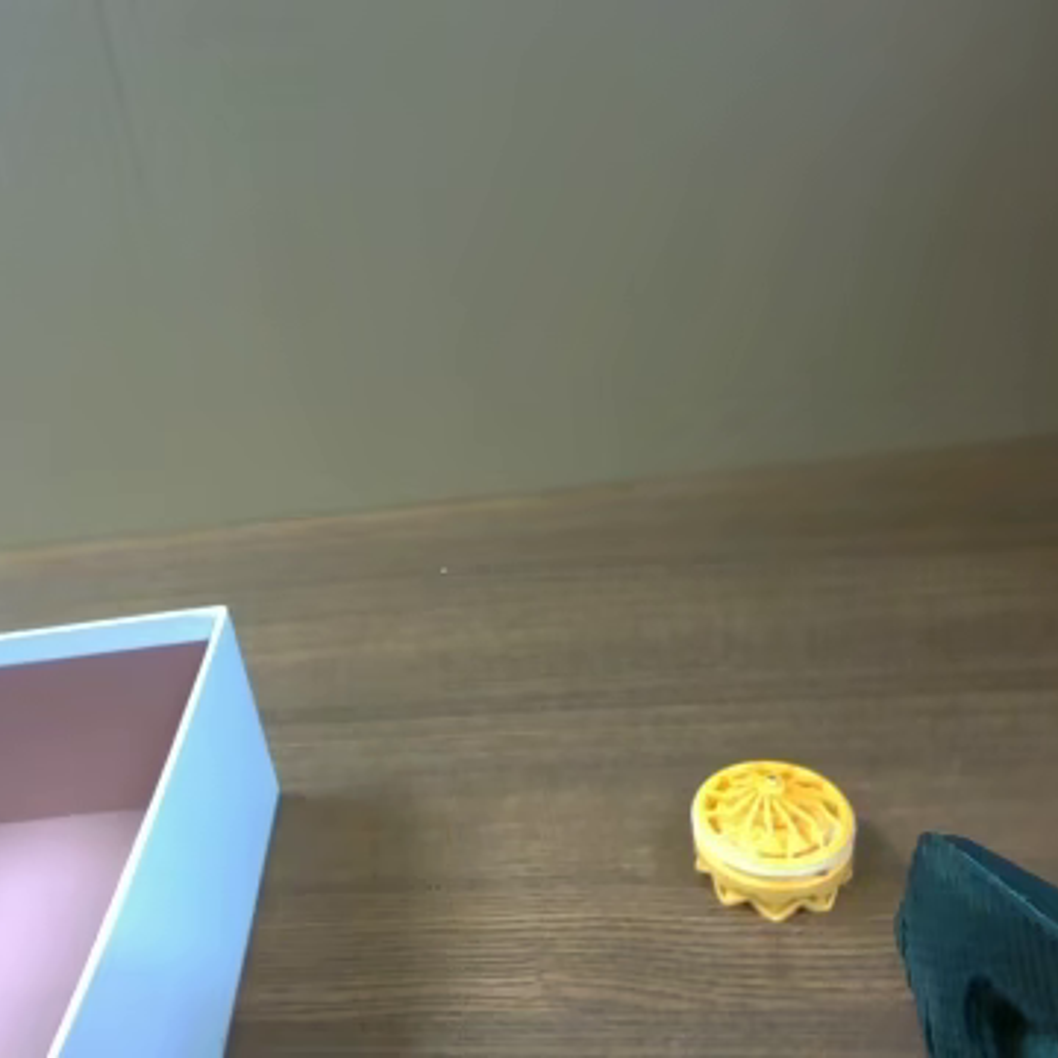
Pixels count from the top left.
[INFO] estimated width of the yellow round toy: 5 cm.
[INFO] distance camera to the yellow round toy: 31 cm.
